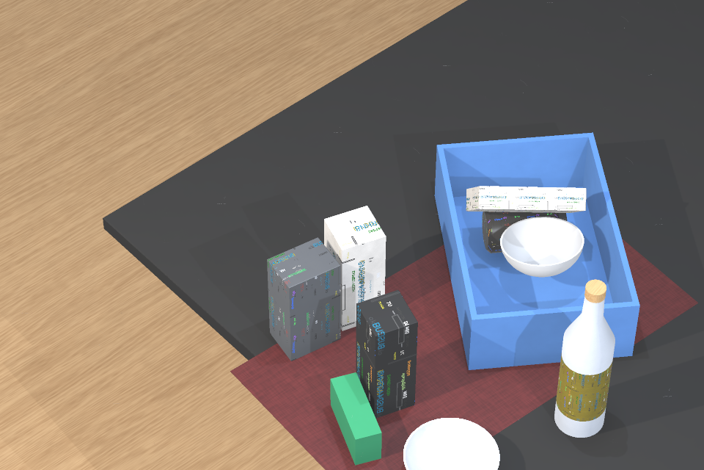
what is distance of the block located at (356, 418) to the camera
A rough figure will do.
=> About 321 cm.
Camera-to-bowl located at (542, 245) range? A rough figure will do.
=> About 347 cm.
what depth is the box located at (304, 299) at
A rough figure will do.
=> About 328 cm.
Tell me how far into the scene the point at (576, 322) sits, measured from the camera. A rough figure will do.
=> About 313 cm.
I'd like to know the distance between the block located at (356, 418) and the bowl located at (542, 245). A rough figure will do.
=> About 47 cm.
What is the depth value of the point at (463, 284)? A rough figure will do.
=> About 333 cm.
